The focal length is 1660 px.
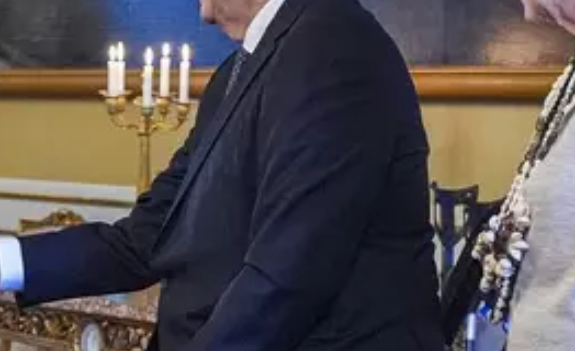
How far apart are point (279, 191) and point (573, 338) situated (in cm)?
50

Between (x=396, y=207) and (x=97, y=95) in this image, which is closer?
(x=396, y=207)

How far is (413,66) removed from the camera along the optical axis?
411 centimetres

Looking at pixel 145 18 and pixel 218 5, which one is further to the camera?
pixel 145 18

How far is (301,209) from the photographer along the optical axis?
214 centimetres

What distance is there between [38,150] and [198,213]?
9.99 ft

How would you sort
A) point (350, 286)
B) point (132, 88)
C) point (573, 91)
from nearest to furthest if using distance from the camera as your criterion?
point (573, 91) < point (350, 286) < point (132, 88)

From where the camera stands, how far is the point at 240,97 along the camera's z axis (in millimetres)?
2287

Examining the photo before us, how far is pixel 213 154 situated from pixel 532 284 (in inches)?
23.1

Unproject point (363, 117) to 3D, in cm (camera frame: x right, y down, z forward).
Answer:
(10, -8, 220)

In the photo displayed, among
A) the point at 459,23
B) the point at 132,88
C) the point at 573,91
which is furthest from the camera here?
the point at 132,88

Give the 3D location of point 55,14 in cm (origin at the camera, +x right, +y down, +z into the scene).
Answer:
(-72, -50, 515)

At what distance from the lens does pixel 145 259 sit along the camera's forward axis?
261 centimetres

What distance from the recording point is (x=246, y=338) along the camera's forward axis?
2.13 metres

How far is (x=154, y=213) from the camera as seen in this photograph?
2643mm

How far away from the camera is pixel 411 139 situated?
89.1 inches

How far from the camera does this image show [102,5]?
16.4 feet

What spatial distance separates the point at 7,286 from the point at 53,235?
0.37ft

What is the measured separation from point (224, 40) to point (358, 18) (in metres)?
2.36

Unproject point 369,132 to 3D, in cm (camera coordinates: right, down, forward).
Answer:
(11, -6, 219)

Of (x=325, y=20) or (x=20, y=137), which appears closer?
(x=325, y=20)

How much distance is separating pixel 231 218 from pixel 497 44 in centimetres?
180

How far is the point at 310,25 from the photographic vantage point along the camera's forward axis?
2250mm
